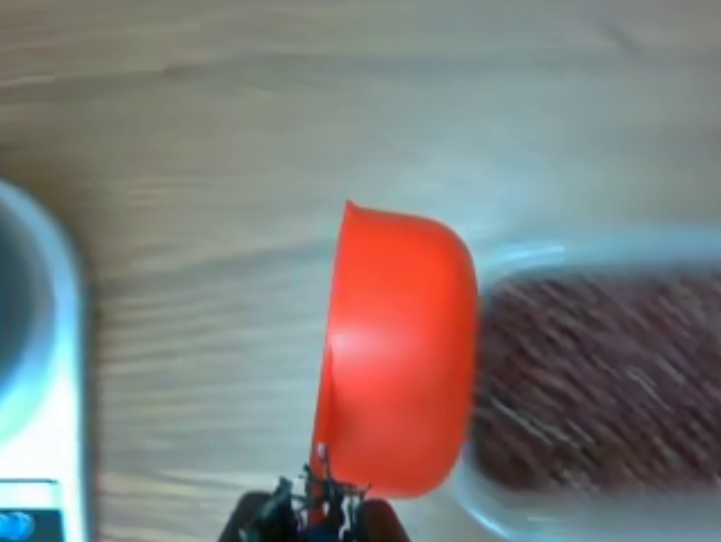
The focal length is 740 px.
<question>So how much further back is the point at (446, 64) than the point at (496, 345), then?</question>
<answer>approximately 5.2 cm</answer>
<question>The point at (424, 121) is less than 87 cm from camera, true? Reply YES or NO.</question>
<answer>YES</answer>
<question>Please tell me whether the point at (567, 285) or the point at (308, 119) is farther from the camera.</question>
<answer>the point at (308, 119)</answer>
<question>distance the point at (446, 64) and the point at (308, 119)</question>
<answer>approximately 7.5 cm</answer>
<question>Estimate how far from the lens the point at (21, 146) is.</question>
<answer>approximately 40.9 cm</answer>
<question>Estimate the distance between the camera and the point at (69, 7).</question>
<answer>approximately 41.1 cm</answer>
